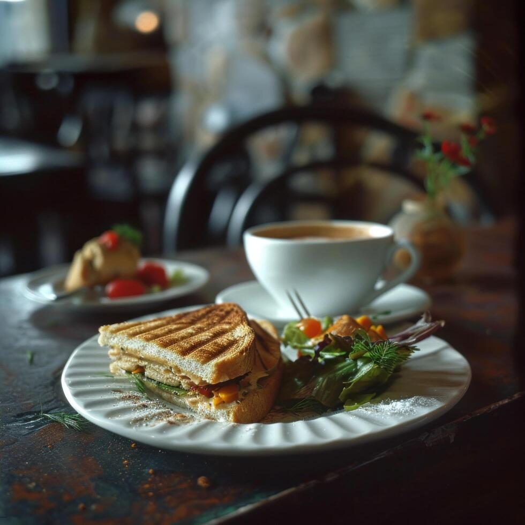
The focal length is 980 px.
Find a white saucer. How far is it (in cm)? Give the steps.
Pixel: (281, 316)
Endpoints: (215, 301), (429, 305)
Size in pixels = √((429 - 215)² + (305 - 301)²) = 214 px
True size ≈ 17.3 cm
Depth = focal length · true size / size in pixels = 980 · 17.3 / 214 = 79.2 cm
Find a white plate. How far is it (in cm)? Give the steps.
Pixel: (277, 438)
Endpoints: (77, 409), (463, 393)
Size in pixels = √((463 - 77)² + (409 - 393)²) = 386 px
True size ≈ 21.5 cm
Depth = focal length · true size / size in pixels = 980 · 21.5 / 386 = 54.6 cm
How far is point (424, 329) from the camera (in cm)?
61.7
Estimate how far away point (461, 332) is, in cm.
75.4
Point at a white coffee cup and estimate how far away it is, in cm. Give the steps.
Pixel: (325, 262)
Endpoints: (247, 257), (417, 267)
Size in pixels = √((417 - 247)² + (267 - 257)²) = 170 px
True size ≈ 13.4 cm
Depth = focal length · true size / size in pixels = 980 · 13.4 / 170 = 77.2 cm
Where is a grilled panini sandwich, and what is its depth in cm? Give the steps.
Pixel: (201, 360)
Endpoints: (98, 338), (280, 376)
Size in pixels = √((280 - 98)² + (376 - 338)²) = 186 px
True size ≈ 11.3 cm
Depth = focal length · true size / size in pixels = 980 · 11.3 / 186 = 59.5 cm
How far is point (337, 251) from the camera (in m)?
0.746
